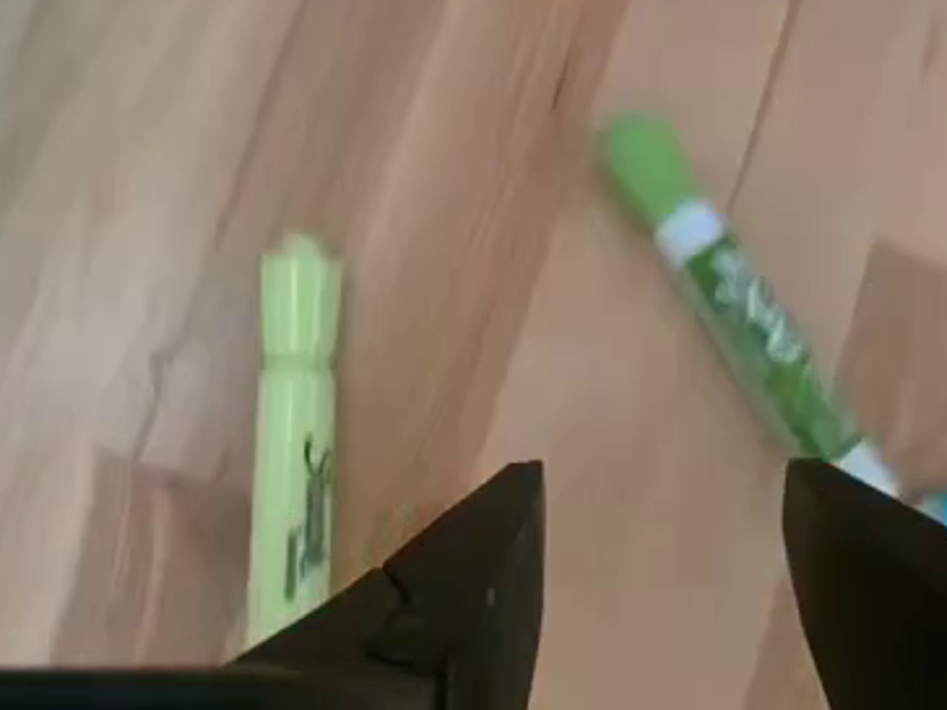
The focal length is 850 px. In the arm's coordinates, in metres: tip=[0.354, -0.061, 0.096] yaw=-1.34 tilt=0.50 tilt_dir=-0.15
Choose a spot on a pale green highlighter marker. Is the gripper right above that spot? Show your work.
Pale green highlighter marker: at (732, 295)
Spot straight below the gripper: (553, 479)
Offset right in the image ≈ 0.042 m
Offset up in the image ≈ 0.046 m
Image right, in the arm's axes = (cos(yaw), sin(yaw)) = (cos(-1.34), sin(-1.34)) = (0.229, -0.973)
Image up, in the arm's axes = (-sin(yaw), cos(yaw)) = (0.973, 0.229)
Move = offset right × image right + offset up × image up = 0.042 × (0.229, -0.973) + 0.046 × (0.973, 0.229) = (0.054, -0.030) m
Target = tip + move = (0.354, -0.061) + (0.054, -0.030) = (0.408, -0.091) m
Distance to move = √(0.054² + (-0.030)²) = 0.062 m
Lined up (within 0.02 m)? 0.062 ≥ 0.02, so no
